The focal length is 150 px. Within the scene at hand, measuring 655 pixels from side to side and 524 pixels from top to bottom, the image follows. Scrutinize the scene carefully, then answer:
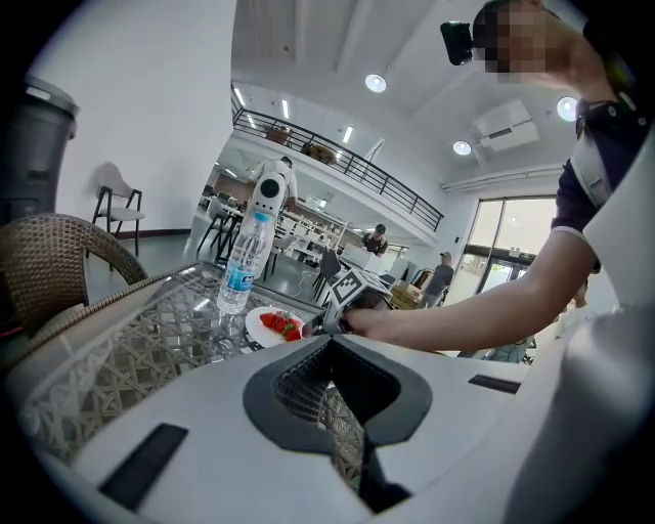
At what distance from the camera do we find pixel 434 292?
95.91 inches

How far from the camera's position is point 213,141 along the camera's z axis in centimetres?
162.9

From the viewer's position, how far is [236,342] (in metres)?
0.240

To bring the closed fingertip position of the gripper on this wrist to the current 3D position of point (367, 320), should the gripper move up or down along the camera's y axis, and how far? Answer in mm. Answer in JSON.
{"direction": "down", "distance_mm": 41}

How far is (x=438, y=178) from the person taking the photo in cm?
432.6

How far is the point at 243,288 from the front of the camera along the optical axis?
0.909ft

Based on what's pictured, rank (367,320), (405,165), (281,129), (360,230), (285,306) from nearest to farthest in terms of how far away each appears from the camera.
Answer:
(367,320), (285,306), (281,129), (405,165), (360,230)

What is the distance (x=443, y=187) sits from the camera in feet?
14.519

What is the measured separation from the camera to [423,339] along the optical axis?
0.172 m

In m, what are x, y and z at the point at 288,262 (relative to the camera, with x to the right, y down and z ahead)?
(-0.968, 0.031, 3.647)

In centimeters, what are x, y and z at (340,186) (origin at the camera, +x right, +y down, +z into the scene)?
(31.2, -197.1, 385.3)

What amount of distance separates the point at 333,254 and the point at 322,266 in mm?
350

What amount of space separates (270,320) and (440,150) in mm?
6315

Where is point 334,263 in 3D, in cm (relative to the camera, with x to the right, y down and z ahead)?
(6.8, 2.8, 183.6)

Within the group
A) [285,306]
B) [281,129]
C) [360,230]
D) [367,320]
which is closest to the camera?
[367,320]

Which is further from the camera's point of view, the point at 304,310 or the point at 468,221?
the point at 468,221

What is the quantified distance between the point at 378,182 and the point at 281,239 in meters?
3.754

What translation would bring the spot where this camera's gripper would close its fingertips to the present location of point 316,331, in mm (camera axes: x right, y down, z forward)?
(-31, 84, 178)

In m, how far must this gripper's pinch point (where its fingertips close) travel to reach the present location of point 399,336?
0.130

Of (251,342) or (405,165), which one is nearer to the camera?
(251,342)

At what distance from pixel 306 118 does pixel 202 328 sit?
712.4 centimetres

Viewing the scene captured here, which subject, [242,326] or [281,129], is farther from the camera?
[281,129]

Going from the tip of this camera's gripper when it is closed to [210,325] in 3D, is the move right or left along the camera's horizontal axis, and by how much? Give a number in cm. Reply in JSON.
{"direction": "left", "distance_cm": 22.9}

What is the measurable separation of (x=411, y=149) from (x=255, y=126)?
4876mm

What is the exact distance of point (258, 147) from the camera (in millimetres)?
3271

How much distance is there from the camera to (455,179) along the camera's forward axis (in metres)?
4.134

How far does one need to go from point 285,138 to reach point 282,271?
3.715 m
